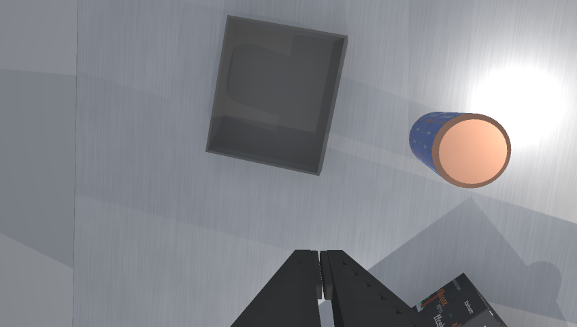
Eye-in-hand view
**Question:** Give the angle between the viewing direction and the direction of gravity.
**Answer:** About 11°

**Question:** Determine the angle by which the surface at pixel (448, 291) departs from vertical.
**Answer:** About 0°

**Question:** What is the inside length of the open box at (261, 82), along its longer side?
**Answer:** About 12.9 cm

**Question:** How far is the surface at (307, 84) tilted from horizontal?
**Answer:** About 0°

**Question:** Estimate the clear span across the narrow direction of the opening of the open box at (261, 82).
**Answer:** About 11.1 cm

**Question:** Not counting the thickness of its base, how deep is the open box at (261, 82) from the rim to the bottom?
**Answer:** About 3.5 cm

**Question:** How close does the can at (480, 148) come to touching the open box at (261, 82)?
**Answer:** About 7.8 cm

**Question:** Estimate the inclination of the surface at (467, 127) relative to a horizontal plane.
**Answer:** About 0°

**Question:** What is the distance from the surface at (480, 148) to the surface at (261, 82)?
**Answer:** About 23.1 cm

